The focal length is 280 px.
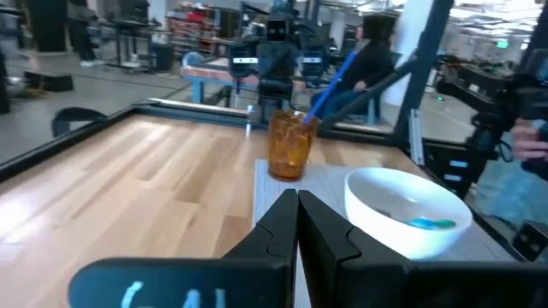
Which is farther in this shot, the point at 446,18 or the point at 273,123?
the point at 446,18

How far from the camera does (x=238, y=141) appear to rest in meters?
0.70

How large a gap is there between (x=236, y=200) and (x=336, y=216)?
38.1cm

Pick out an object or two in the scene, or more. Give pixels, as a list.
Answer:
- thin blue utensil (331, 85)

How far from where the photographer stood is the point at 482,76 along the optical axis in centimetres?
65.1

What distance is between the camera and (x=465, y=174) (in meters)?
0.85

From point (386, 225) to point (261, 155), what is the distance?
1.209 feet

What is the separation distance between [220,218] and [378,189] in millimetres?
242

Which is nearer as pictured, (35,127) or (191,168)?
(191,168)

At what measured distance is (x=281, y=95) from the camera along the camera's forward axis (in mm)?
731

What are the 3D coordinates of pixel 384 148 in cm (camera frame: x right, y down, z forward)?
(31.1, -2.4, 79.2)

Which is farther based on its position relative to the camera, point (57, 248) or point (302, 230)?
point (57, 248)

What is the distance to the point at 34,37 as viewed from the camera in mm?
4450

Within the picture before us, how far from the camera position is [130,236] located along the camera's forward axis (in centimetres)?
34.7

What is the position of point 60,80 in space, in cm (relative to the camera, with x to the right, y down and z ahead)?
(-336.2, -118.5, 427.5)

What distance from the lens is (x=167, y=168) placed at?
0.52 metres

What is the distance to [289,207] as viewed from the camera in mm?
88

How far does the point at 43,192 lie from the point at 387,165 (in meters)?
0.67
